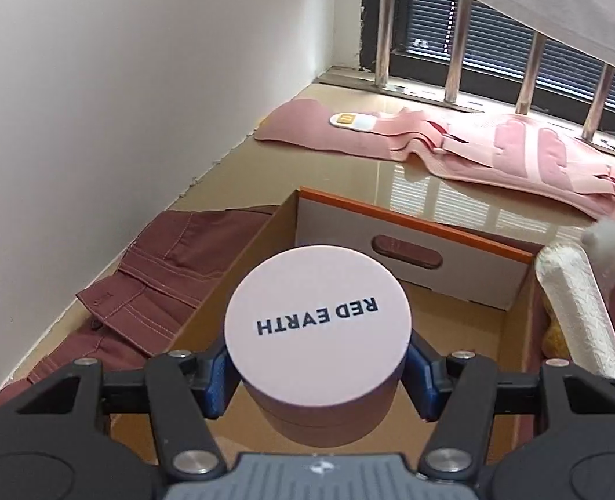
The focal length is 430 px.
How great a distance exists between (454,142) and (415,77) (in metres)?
0.273

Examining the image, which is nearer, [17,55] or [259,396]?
[259,396]

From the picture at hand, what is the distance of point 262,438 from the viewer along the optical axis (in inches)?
11.70

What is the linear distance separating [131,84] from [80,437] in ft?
1.318

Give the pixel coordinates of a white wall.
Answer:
(65,40)

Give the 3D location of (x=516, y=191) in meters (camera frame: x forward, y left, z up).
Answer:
(0.529, -0.278, 0.076)

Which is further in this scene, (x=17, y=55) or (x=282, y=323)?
(x=17, y=55)

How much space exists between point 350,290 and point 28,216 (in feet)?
1.055

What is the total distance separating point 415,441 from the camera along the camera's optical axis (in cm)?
29.4

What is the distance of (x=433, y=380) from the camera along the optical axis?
102mm

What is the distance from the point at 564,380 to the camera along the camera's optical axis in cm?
8.3

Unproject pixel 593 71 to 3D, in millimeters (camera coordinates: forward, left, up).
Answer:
(638, -540, 333)

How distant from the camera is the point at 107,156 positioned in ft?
1.281

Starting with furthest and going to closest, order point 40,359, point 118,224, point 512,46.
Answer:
point 512,46
point 118,224
point 40,359

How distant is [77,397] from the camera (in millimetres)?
78

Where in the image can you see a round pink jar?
[318, 337]

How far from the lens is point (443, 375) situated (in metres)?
0.102

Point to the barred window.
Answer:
(558, 64)

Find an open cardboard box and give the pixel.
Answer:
[459, 270]

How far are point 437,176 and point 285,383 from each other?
19.59 inches

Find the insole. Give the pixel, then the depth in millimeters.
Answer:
(581, 308), 179 millimeters

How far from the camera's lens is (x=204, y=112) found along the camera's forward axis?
51.7 cm
